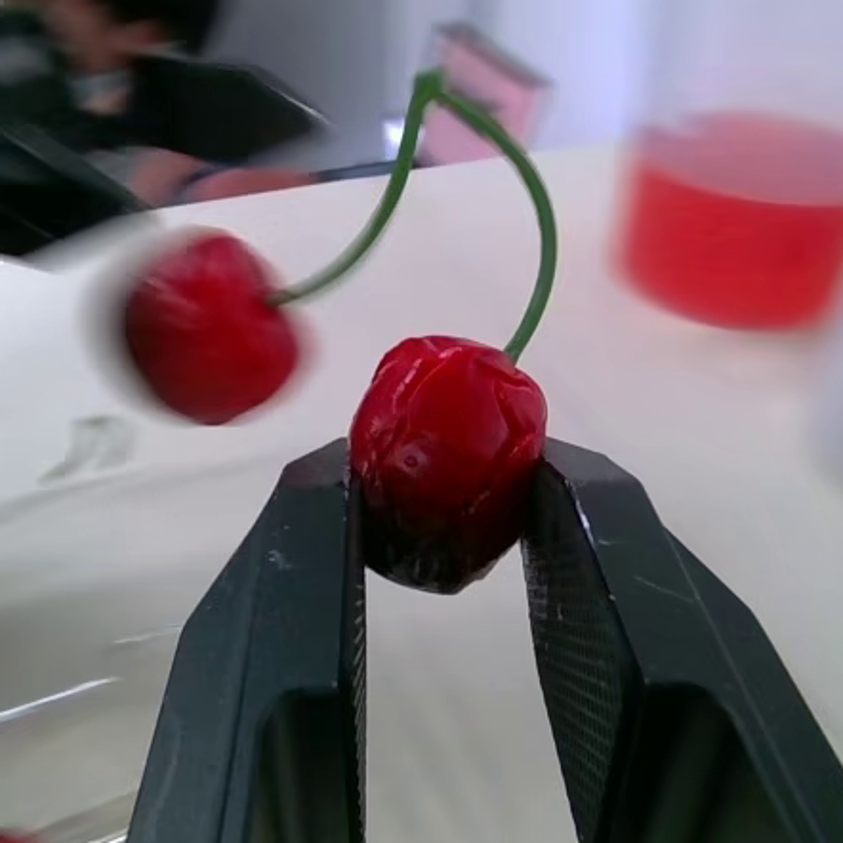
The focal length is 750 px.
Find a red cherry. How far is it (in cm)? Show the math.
Location: (449, 426)
Edge pixels: (407, 585), (473, 341)
Apparent span = √((473 − 407)² + (585 − 341)²) = 253 px
Physical span ≈ 2.9 cm
Depth = focal length × physical span / apparent span = 750 × 2.9 / 253 = 8.6 cm
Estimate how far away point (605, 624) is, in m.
0.063
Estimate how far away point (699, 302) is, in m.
0.486
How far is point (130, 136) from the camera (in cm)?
23.8
